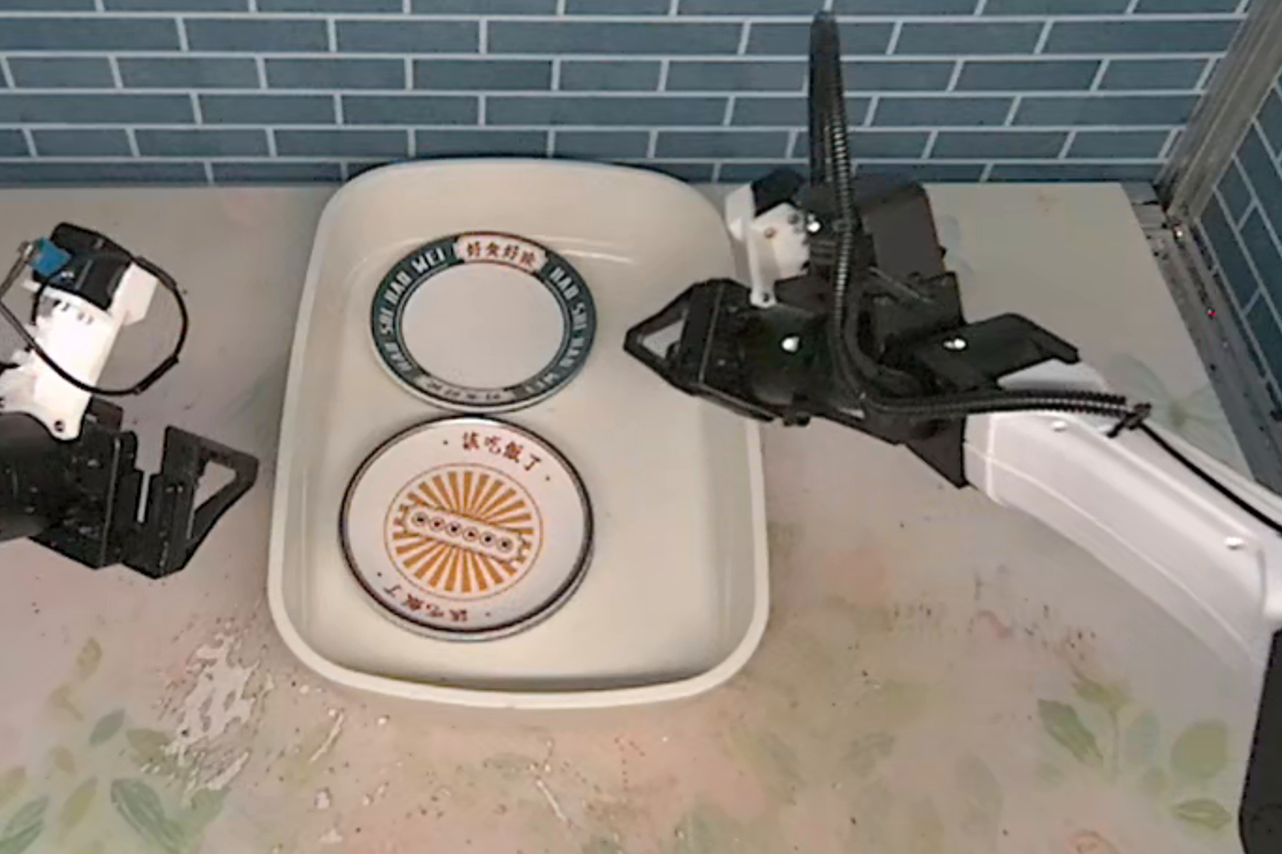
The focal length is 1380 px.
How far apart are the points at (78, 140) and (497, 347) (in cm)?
43.6
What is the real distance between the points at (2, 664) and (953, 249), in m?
0.843
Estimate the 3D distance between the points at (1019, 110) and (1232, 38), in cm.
17.3
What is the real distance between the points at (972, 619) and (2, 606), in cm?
68.3
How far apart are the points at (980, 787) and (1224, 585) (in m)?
0.428
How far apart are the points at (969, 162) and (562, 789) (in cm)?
69.8
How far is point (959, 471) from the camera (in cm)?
65.6
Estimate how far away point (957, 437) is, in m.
0.648
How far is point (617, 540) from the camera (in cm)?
100.1
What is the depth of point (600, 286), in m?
1.140
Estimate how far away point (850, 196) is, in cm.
71.4
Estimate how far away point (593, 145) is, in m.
1.245
